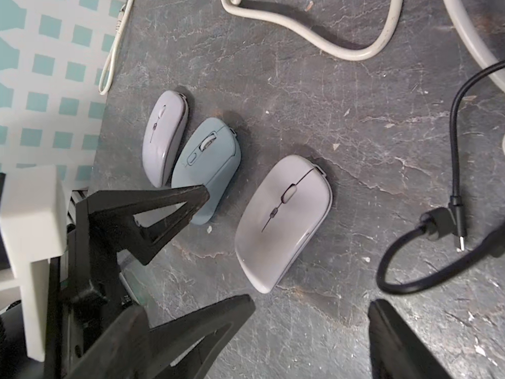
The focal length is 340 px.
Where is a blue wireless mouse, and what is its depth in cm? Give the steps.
Position in the image: (209, 160)
Opposite edges: (178, 156), (229, 183)
Size in pixels = √((229 − 178)² + (183 − 156)²) = 58 px
Actual size ≈ 5.7 cm
Distance from the camera = focal length × actual size / size in pixels = 340 × 5.7 / 58 = 33.4 cm
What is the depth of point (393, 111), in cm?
22.9
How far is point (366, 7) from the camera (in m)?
0.25
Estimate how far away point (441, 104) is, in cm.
20.8
